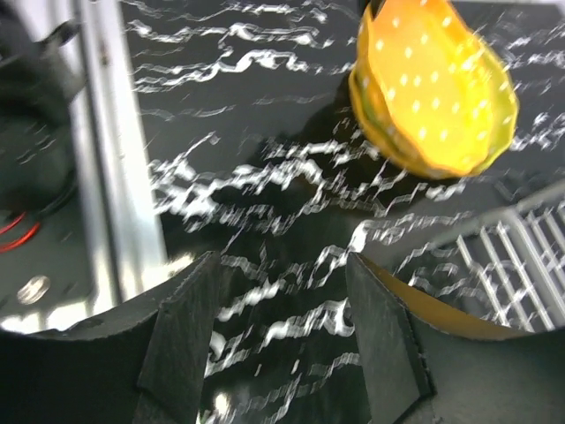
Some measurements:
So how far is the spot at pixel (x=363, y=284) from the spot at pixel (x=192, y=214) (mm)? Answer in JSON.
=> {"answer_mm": 209}
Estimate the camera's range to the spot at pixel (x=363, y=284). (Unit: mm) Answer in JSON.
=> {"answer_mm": 121}
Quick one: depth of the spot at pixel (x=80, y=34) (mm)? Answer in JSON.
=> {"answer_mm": 332}
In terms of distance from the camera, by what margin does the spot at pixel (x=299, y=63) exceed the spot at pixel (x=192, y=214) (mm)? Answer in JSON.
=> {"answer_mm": 92}
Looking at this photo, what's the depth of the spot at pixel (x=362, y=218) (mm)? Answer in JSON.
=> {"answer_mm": 341}
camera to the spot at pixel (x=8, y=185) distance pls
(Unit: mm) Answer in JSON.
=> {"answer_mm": 198}
